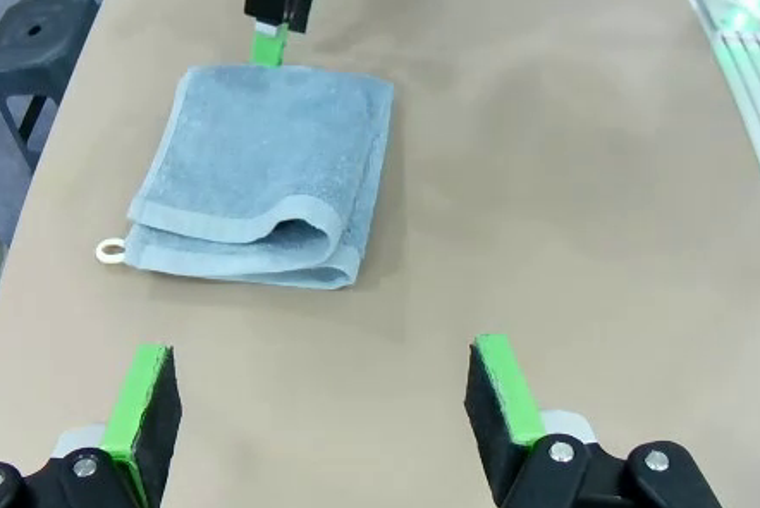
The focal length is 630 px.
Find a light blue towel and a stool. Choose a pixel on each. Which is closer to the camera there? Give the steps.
Light blue towel: pixel (258, 192), depth ~ 45.4 cm
Stool: pixel (28, 57), depth ~ 128.1 cm
Comparison: 45.4 < 128.1
Closer to the camera: light blue towel
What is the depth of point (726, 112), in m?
0.450
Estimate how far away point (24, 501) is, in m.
0.089
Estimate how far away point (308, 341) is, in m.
0.390
